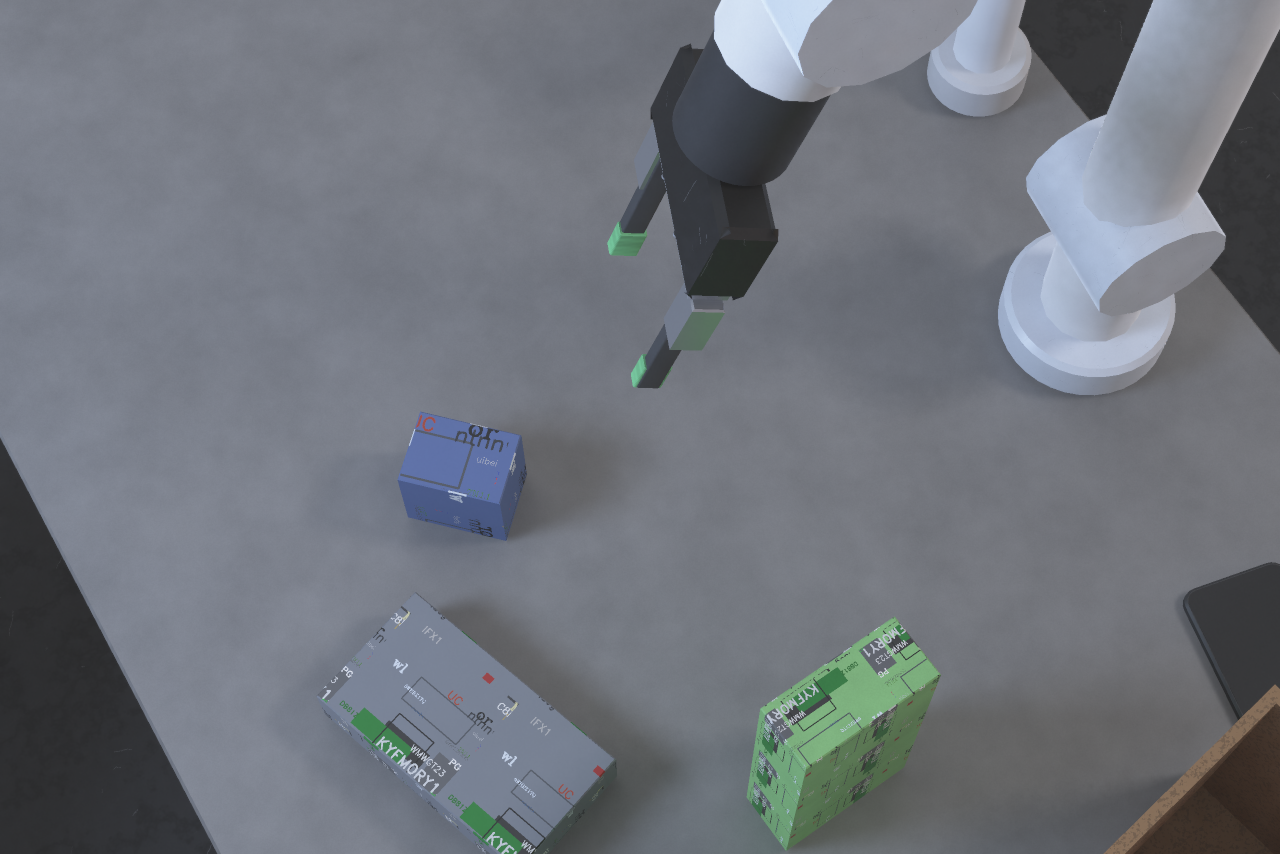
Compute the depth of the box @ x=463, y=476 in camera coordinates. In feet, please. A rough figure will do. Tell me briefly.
4ft, roughly.

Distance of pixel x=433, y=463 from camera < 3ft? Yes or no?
no

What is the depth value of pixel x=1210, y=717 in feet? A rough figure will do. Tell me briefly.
It's 4ft away.

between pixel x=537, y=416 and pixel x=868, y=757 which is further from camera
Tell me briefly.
Pixel x=537, y=416 is further away.

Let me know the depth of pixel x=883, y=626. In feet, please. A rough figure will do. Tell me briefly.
It's 4ft away.

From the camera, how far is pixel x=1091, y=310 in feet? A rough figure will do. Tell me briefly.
Around 4ft.

